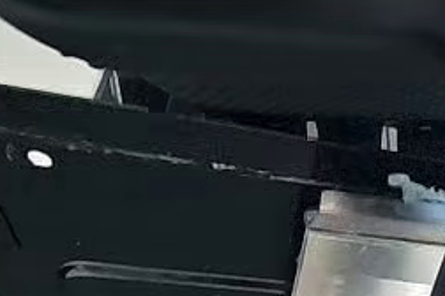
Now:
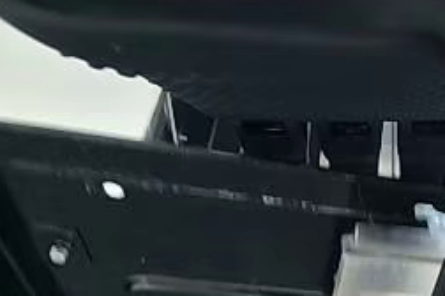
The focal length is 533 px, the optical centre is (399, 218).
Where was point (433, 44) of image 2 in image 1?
on the gripper
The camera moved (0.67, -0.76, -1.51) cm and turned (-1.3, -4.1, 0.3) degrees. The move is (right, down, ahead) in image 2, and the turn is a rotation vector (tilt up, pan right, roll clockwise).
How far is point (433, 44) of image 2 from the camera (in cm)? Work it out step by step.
Match in image 1: it moves with the camera, so can't triangulate
Depth: about 5.8 cm
